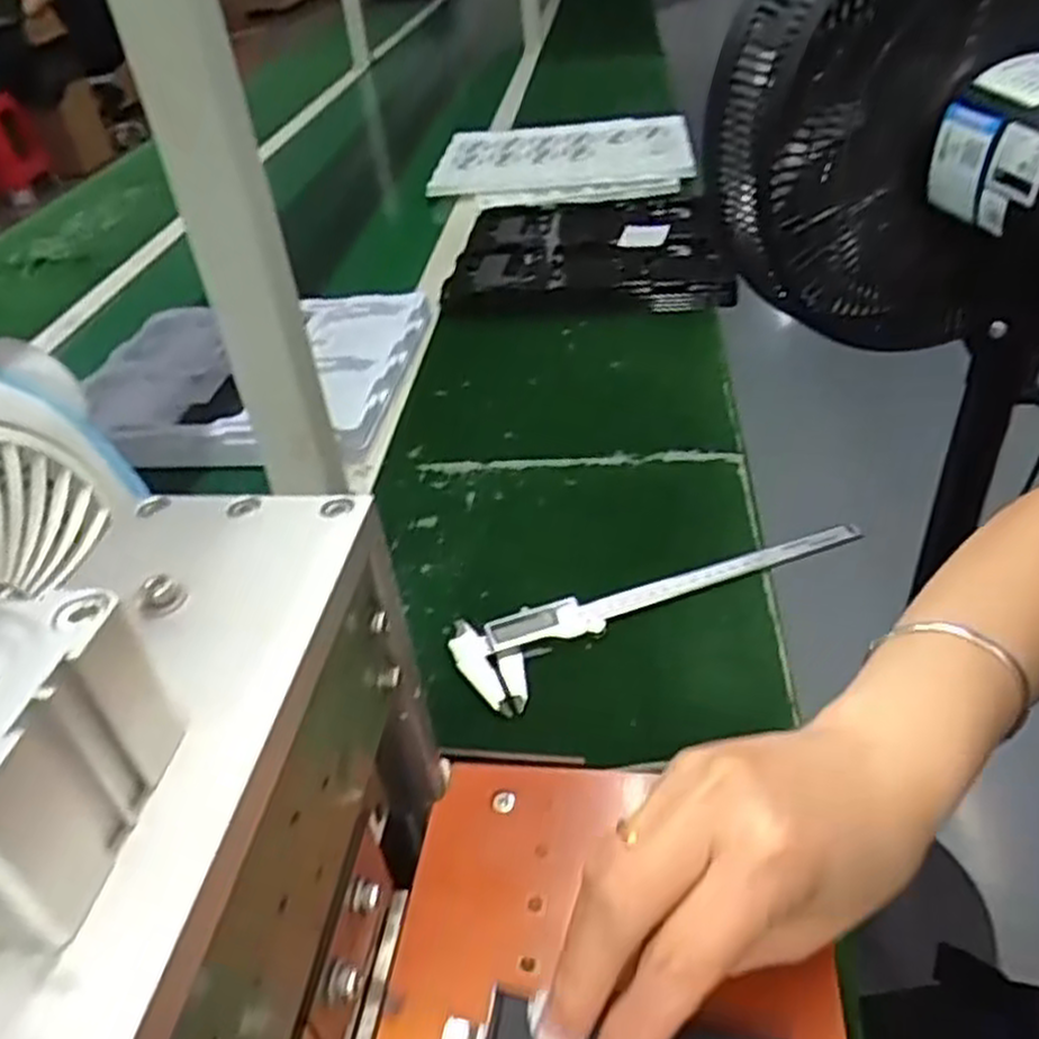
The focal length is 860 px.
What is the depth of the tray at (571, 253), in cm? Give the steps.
Opposite edges: (447, 281), (736, 279)
True span ≈ 34.7 cm
Span in pixels = sqrt((736 - 447)^2 + (281 - 279)^2) = 289 px
Depth = focal length * true span / span in pixels = 860 * 34.7 / 289 = 103.3 cm
